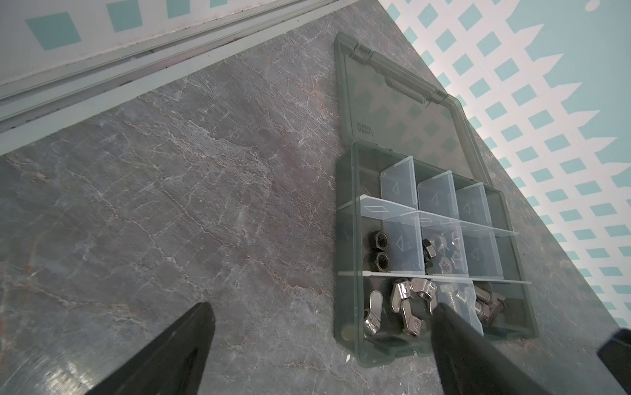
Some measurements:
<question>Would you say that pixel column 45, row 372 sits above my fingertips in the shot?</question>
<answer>No</answer>
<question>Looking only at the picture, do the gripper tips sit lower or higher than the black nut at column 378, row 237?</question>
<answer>Lower</answer>
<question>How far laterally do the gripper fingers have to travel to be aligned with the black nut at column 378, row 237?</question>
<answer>7.3 centimetres right</answer>
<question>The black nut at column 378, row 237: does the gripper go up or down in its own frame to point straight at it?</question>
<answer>Down</answer>
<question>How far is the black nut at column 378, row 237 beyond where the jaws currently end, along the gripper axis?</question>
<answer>About 15.3 centimetres</answer>
